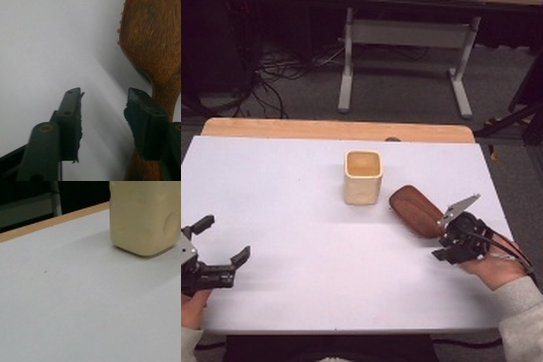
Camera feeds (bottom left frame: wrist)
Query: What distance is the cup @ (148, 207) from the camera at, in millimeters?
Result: It's 326 millimeters away.
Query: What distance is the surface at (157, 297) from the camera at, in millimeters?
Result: It's 288 millimeters away.
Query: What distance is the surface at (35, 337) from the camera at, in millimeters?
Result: It's 239 millimeters away.
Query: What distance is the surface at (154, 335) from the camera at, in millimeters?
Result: It's 236 millimeters away.
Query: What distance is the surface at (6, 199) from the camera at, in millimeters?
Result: It's 1944 millimeters away.
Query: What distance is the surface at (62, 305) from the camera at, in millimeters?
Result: It's 282 millimeters away.
